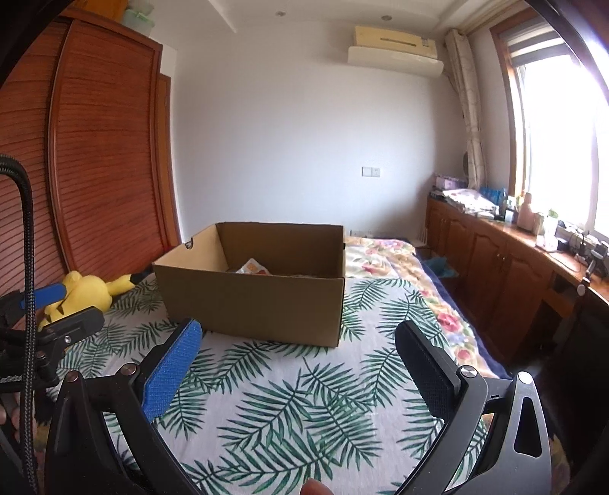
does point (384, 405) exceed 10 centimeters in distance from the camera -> yes
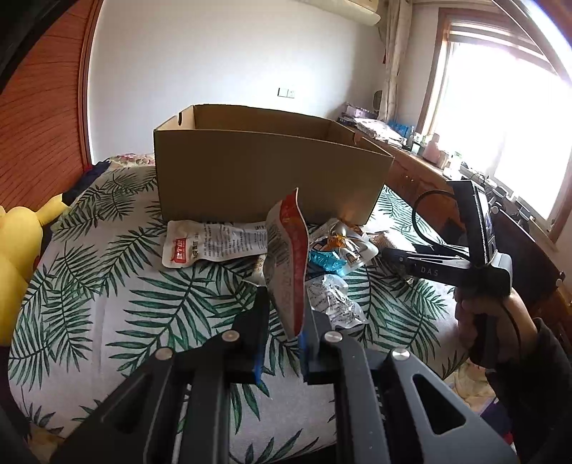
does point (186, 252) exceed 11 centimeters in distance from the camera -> yes
